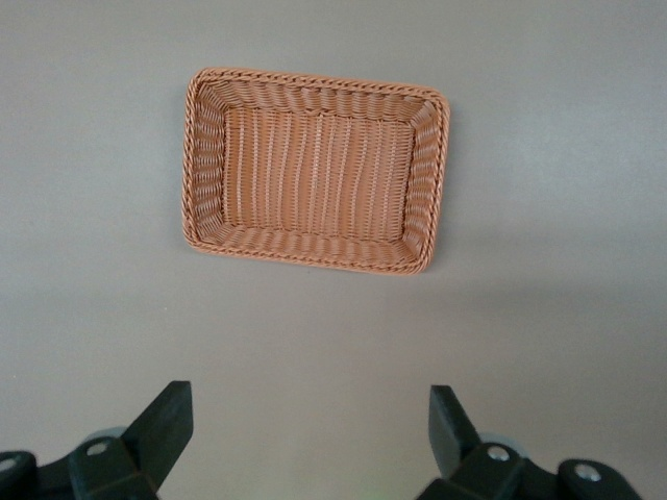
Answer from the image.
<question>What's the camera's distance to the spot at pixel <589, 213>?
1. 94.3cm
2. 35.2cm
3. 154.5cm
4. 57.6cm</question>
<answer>4.</answer>
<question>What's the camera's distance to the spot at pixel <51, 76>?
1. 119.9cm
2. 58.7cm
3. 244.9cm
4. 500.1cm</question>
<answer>2.</answer>
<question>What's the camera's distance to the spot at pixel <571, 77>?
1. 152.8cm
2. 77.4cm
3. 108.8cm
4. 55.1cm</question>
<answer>4.</answer>
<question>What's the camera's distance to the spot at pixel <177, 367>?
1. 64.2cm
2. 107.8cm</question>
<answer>1.</answer>
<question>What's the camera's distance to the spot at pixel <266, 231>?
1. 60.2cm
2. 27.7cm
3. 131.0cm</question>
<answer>1.</answer>
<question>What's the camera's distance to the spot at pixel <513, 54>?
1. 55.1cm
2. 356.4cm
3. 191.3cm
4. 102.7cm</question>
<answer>1.</answer>
